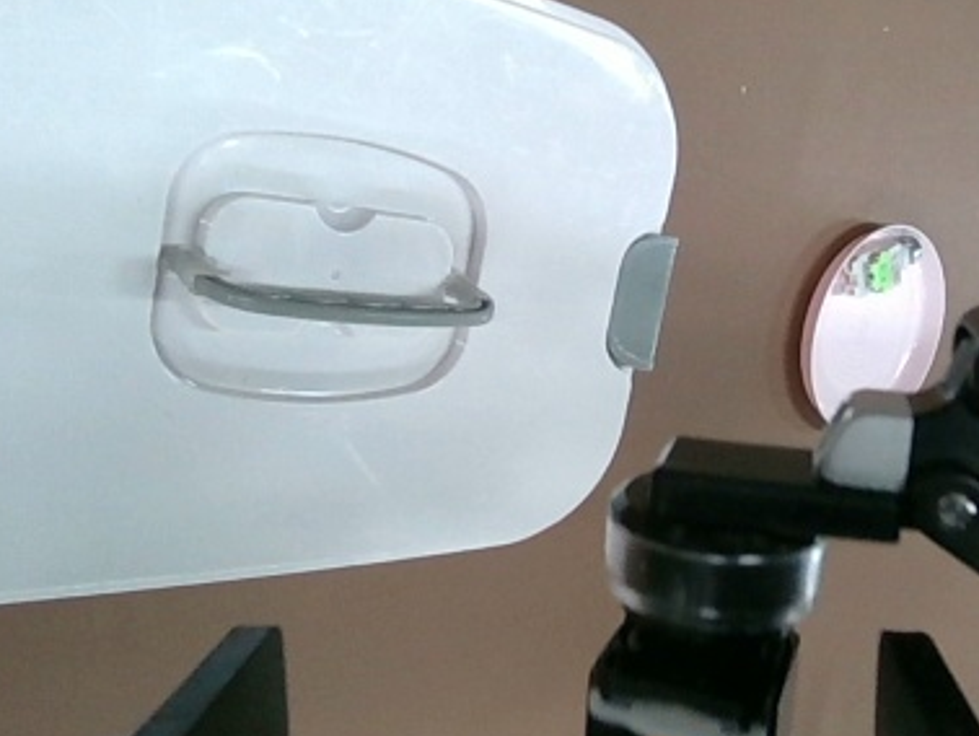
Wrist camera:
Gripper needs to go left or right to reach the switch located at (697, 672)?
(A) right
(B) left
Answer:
A
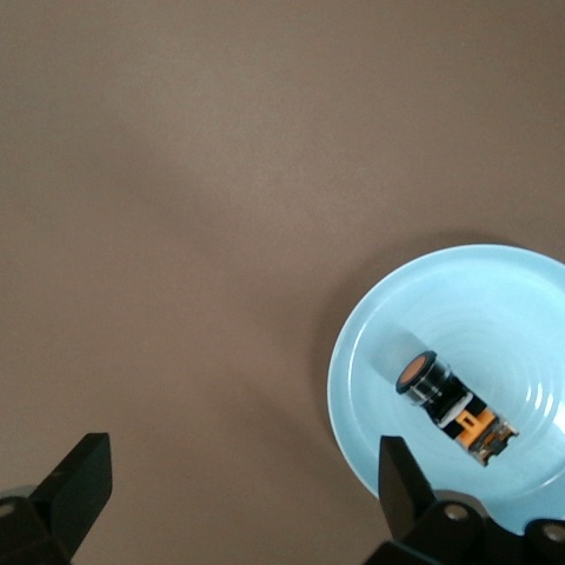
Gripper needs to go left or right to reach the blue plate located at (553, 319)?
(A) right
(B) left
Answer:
A
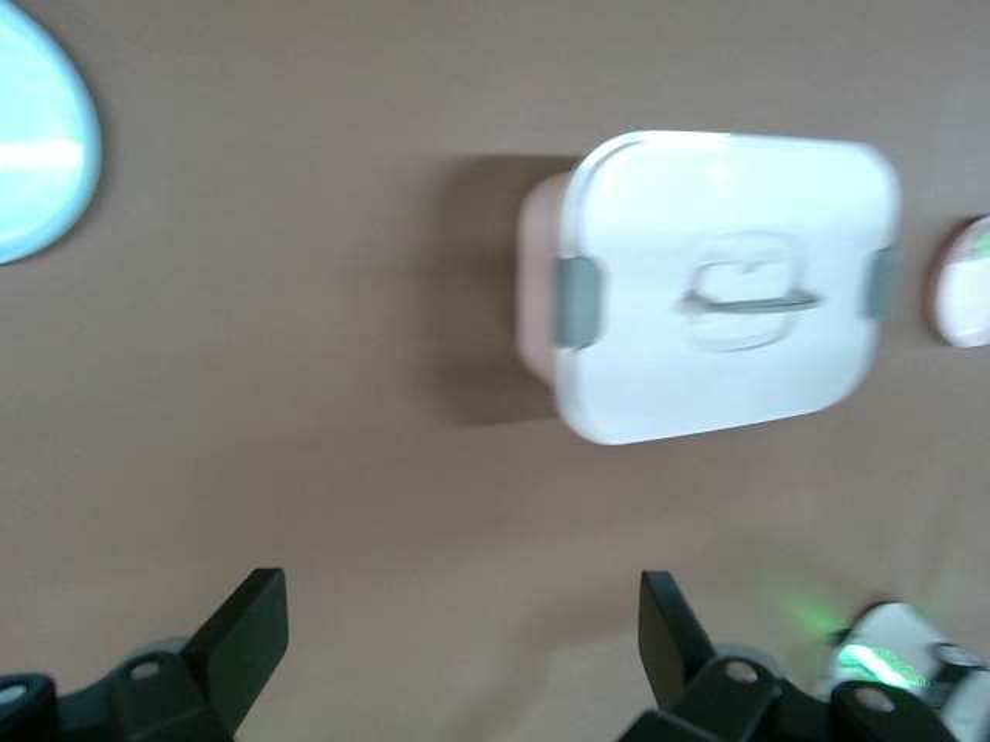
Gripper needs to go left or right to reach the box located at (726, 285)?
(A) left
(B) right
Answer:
B
